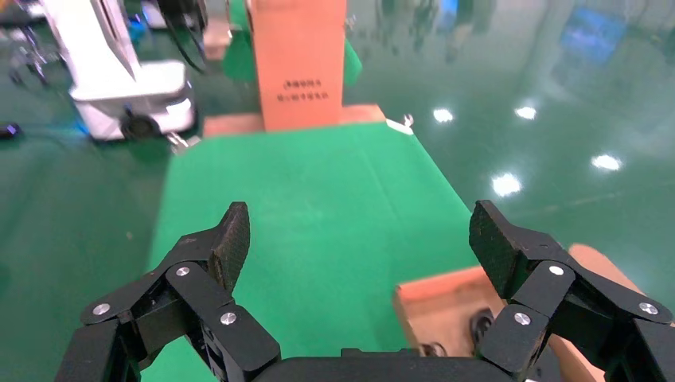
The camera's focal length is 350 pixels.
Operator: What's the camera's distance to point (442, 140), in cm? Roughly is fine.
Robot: 182 cm
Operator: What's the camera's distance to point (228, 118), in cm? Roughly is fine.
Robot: 208 cm
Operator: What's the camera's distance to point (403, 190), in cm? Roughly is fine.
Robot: 70 cm
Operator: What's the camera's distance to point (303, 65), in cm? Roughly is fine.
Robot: 152 cm
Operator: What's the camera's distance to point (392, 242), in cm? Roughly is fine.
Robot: 61 cm
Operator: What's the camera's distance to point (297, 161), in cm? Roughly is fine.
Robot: 77 cm
